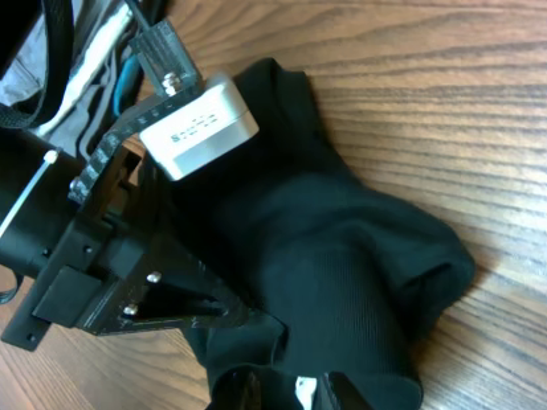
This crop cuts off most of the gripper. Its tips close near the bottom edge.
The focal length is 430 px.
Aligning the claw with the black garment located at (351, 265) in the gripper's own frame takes 3 centimeters right and 4 centimeters down.
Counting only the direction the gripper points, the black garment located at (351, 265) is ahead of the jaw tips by 13 centimeters.
